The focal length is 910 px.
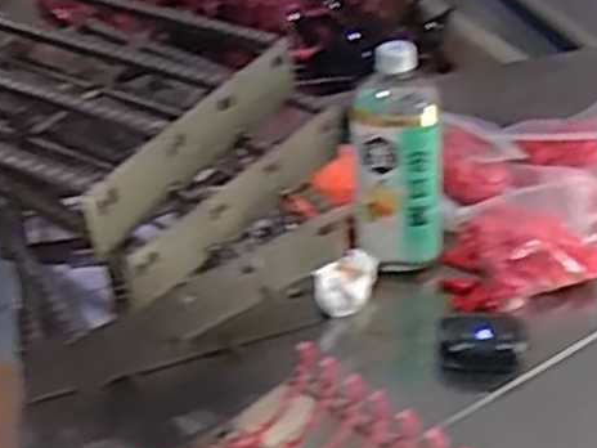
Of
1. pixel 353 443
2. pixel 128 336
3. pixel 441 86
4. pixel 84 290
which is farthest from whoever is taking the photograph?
pixel 441 86

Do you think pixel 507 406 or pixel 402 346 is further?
pixel 402 346

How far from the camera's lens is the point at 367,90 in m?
0.832

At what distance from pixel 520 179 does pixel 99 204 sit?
488 millimetres

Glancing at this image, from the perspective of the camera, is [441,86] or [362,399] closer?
[362,399]

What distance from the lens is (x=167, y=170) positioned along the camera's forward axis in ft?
2.239

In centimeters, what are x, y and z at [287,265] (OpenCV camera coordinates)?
(-0.9, 3.5, 78.2)

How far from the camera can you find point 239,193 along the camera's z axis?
2.409 feet

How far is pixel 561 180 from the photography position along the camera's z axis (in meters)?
0.933

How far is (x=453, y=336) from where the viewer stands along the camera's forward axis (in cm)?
79.1

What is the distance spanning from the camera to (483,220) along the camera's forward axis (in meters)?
0.897

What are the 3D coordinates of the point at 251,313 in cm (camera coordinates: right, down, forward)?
(-3.8, 7.4, 78.1)

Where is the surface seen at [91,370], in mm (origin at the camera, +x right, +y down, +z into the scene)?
(-162, 115, 757)

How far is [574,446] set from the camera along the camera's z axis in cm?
77.6

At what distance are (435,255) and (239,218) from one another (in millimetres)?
224

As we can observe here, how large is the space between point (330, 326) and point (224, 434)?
0.206m

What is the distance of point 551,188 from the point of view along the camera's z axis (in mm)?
929

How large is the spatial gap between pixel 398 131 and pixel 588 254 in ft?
0.742

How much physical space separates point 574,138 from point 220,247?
1.422 ft

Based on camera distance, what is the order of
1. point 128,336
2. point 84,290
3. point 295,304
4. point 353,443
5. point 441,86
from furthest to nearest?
point 441,86 > point 84,290 > point 295,304 > point 128,336 > point 353,443

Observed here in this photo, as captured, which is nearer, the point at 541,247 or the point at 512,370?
the point at 512,370

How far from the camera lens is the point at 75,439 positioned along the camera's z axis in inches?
32.30
